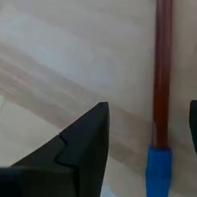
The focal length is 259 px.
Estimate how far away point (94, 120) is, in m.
0.085
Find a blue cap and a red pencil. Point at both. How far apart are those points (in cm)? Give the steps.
Blue cap: pixel (157, 172), depth: about 11.7 cm
Red pencil: pixel (164, 38), depth: about 12.2 cm
Offset in the image plane: about 6.2 cm
Depth offset = 12.2 - 11.7 = 0.5 cm
Total distance = sqrt(offset in the image plane^2 + depth offset^2) = sqrt(6.2^2 + 0.5^2) = 6.2 cm
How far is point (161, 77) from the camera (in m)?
0.120
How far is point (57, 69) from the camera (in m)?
0.147
